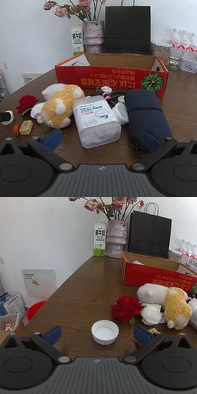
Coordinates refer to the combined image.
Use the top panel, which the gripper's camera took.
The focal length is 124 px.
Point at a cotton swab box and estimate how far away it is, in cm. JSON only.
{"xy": [97, 120], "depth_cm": 18.3}
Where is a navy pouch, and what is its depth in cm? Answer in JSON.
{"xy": [145, 117], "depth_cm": 19.4}
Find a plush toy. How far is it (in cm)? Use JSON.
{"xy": [59, 107], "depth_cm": 21.2}
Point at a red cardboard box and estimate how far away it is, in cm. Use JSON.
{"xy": [112, 81], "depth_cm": 33.5}
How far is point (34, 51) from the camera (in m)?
0.971
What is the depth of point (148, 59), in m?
0.481
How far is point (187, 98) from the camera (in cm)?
30.7
